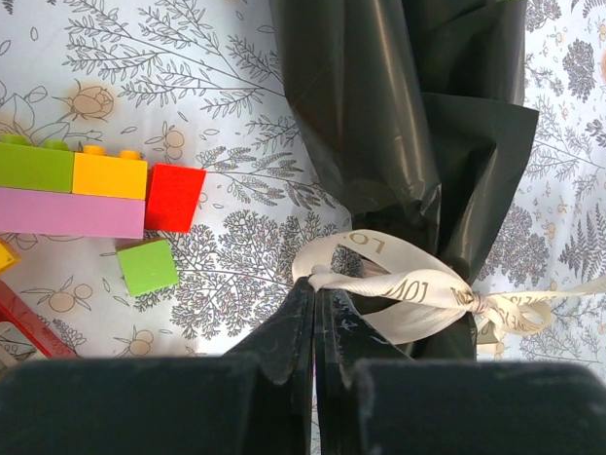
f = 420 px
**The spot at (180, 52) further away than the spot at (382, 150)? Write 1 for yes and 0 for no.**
1

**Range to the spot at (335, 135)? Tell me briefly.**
Roughly 204 mm.

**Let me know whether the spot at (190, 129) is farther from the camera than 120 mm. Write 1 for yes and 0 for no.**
1

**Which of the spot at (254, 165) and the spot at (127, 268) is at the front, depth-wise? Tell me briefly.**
the spot at (127, 268)

